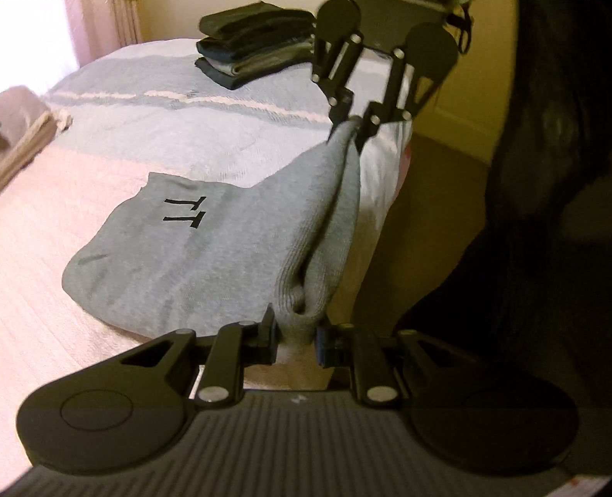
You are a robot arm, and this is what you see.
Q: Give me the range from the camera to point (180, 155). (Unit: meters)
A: 0.452m
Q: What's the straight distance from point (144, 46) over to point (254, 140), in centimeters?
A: 101.0cm
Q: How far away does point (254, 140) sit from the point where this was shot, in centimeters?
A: 48.2cm
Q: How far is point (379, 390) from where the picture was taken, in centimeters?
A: 6.3cm
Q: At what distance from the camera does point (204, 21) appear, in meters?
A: 0.569m
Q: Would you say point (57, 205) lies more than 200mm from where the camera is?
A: yes
